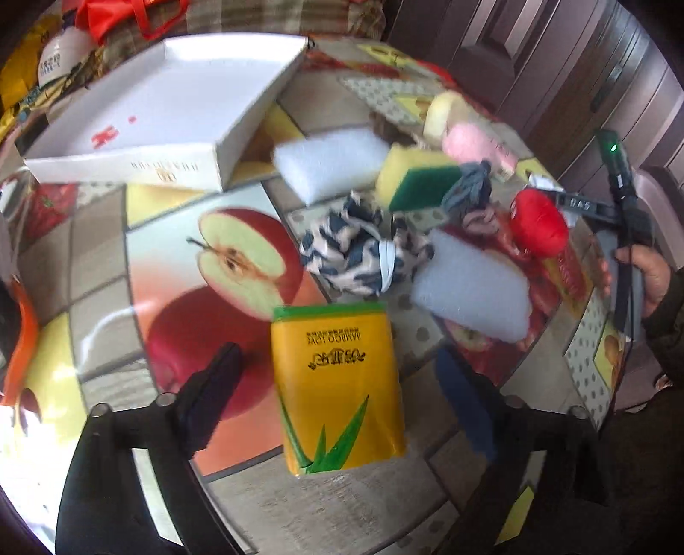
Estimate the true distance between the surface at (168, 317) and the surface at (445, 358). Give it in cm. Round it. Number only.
14
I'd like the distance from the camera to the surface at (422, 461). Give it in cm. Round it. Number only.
11
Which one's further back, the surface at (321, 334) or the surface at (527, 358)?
surface at (527, 358)
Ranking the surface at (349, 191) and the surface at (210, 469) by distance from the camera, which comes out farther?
surface at (349, 191)
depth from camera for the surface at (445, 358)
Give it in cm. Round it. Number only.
10
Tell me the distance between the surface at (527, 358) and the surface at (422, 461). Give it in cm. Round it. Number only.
12
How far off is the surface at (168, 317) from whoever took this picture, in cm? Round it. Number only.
12
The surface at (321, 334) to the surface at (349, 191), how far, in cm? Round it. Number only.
12
